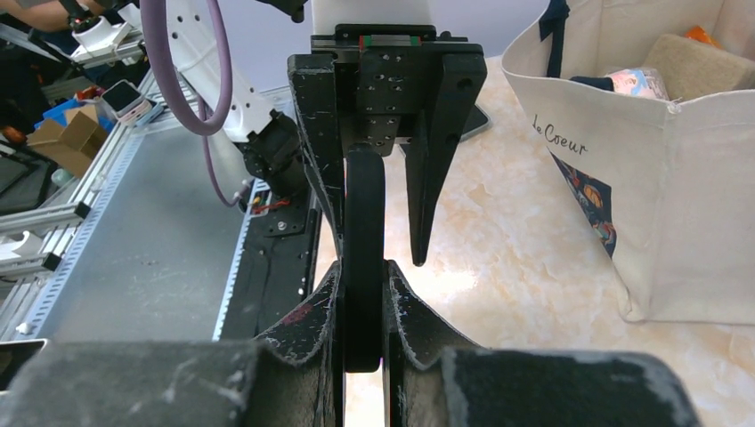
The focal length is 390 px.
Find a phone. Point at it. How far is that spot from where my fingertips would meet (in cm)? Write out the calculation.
Where the fingertips would meet: pixel (367, 269), depth ≈ 14.9 cm
Phone: pixel (121, 97), depth ≈ 93.2 cm
Forward = object depth - fingertip depth = 93.2 - 14.9 = 78.3 cm
Right of the fingertips ≈ -62.3 cm
Down from the fingertips ≈ -31.1 cm
Total distance = √(forward² + right² + down²) = √(78.3² + (-62.3)² + (-31.1)²) = 104.8 cm
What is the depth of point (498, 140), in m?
0.61
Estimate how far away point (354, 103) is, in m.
0.21
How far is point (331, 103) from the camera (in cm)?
18.5
